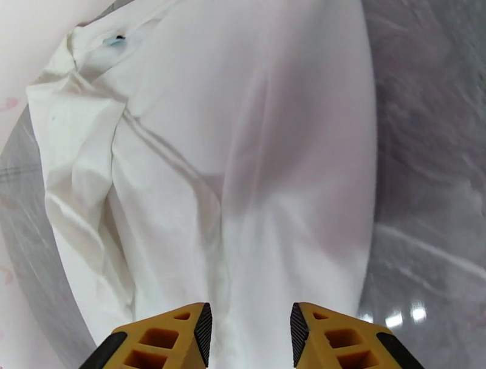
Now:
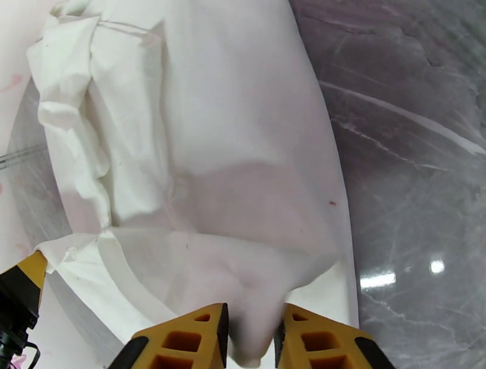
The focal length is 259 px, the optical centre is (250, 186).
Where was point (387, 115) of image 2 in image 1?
[437, 261]
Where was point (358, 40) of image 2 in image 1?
[434, 192]
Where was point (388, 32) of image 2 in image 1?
[460, 184]
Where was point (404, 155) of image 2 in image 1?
[441, 290]
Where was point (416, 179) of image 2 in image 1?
[443, 306]
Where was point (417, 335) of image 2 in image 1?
out of view
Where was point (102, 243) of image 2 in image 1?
hidden
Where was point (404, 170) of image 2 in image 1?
[437, 300]
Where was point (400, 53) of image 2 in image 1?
[463, 206]
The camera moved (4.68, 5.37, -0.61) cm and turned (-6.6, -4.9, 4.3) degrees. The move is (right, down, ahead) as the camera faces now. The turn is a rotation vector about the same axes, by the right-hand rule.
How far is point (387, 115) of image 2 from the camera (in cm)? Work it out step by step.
In image 1: (437, 261)
Lens distortion: too large to triangulate
Depth by eye: about 10.3 cm
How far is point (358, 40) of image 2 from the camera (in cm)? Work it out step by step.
In image 1: (434, 192)
Lens distortion: too large to triangulate
Depth by eye: about 9.8 cm
